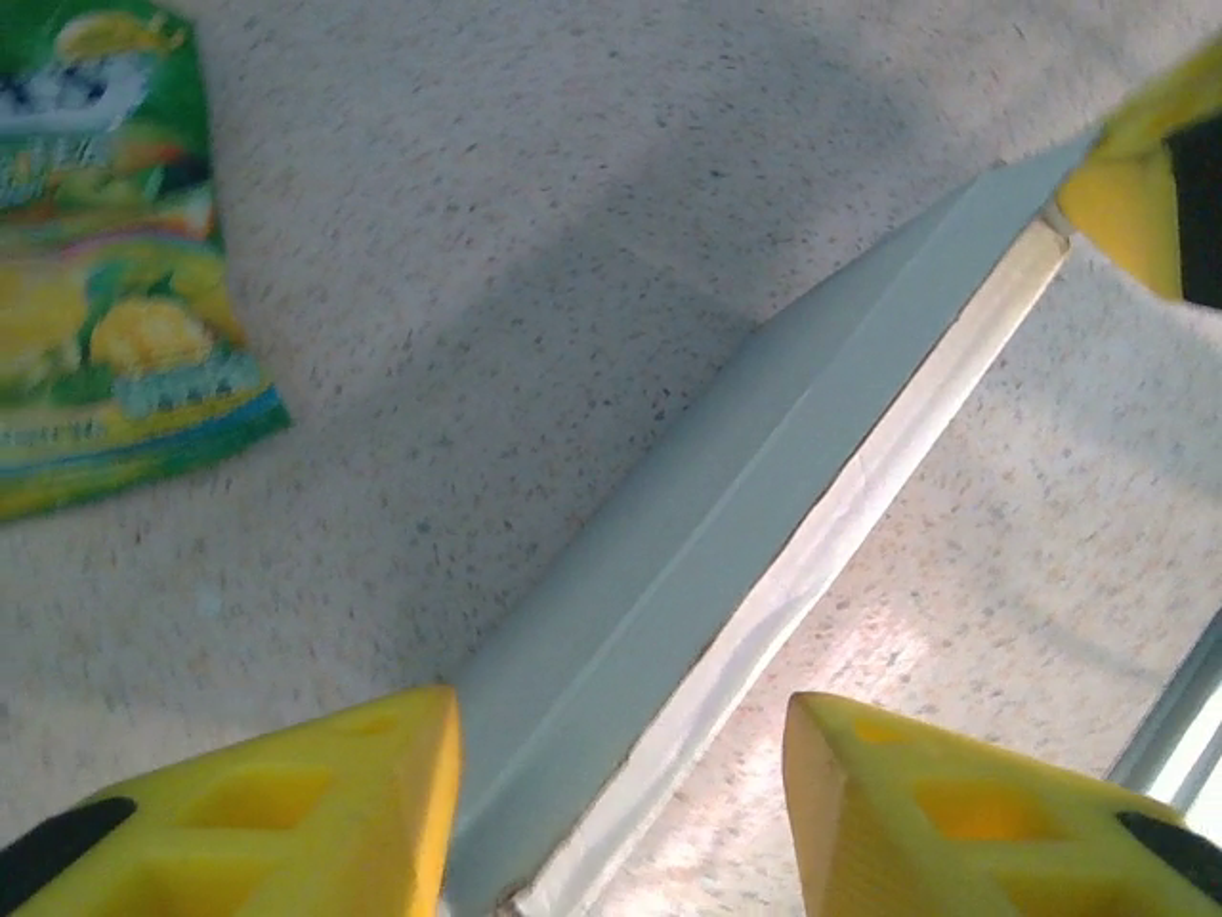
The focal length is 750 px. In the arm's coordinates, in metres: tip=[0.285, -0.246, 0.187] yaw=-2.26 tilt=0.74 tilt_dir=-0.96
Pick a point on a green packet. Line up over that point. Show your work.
Green packet: at (134, 383)
Spot straight below the gripper: (505, 670)
Error right in the image: about -0.116 m
Error up in the image: about 0.083 m
Image right, in the arm's axes = (cos(yaw), sin(yaw)) = (cos(-2.26), sin(-2.26)) = (-0.636, -0.772)
Image up, in the arm's axes = (-sin(yaw), cos(yaw)) = (0.772, -0.636)
Move = error right * image right + error up * image up = -0.116 * (-0.636, -0.772) + 0.083 * (0.772, -0.636) = (0.138, 0.037) m
New position = tip + move = (0.285, -0.246) + (0.138, 0.037) = (0.423, -0.209) m
Distance to move = sqrt(0.138^2 + 0.037^2) = 0.143 m
Lined up before moving (within 0.02 m)? 0.143 >= 0.02, so no
